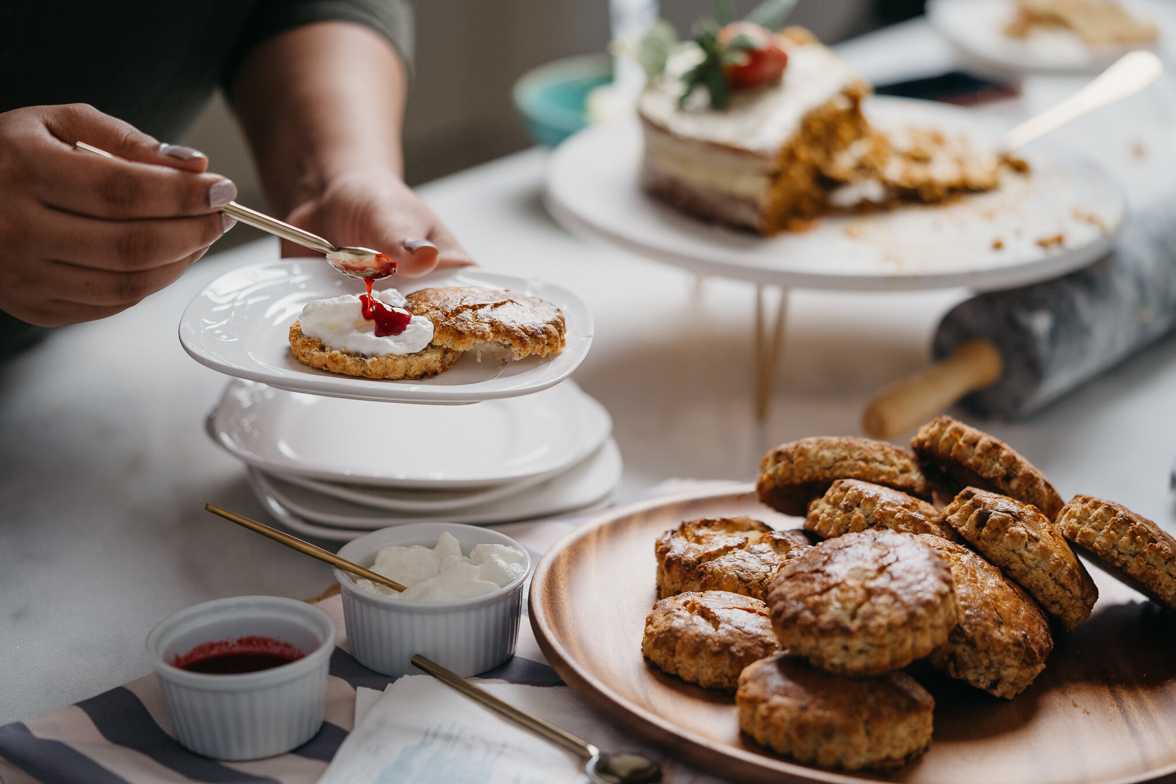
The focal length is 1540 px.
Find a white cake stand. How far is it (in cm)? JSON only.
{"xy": [851, 245], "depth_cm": 82.1}
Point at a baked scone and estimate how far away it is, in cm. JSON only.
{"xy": [834, 715], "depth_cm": 51.0}
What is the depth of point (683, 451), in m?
0.790
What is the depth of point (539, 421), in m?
0.714
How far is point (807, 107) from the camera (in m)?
0.919
